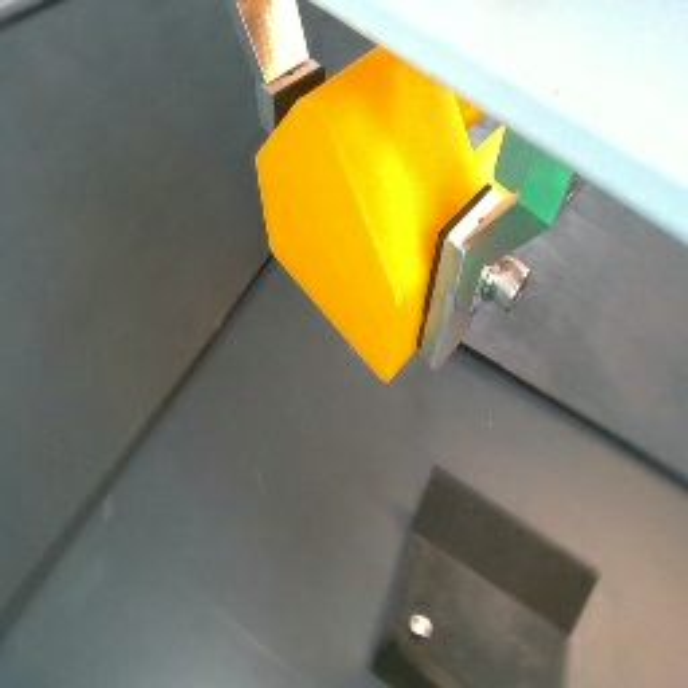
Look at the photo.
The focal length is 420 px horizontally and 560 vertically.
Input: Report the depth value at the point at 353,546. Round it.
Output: About 12 inches.
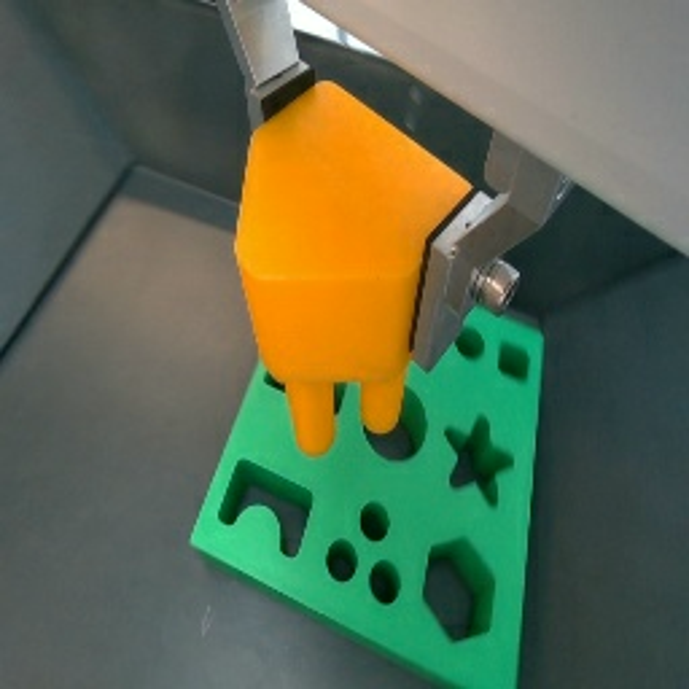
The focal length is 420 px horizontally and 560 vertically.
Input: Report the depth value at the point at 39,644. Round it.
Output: About 12 inches.
